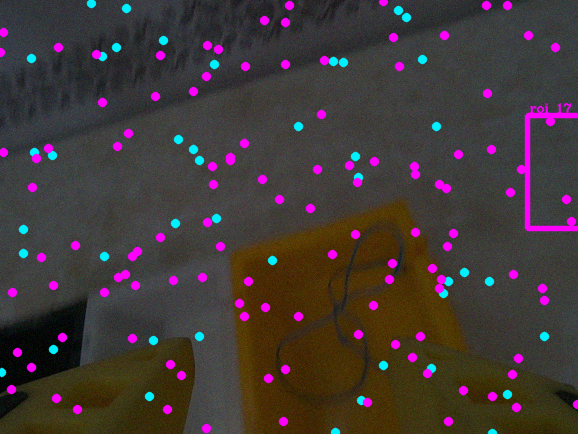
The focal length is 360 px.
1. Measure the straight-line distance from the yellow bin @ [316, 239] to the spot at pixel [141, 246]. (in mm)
229 mm
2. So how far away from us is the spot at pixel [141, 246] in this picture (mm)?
377 mm
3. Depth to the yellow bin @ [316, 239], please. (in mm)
228 mm
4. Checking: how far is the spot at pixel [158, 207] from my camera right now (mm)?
392 mm
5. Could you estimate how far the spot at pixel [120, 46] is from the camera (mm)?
395 mm
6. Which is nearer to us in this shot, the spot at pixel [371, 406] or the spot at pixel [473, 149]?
the spot at pixel [371, 406]
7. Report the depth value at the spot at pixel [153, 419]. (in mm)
68 mm
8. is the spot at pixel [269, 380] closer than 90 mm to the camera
no
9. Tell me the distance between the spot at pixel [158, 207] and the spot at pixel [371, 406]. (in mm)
288 mm
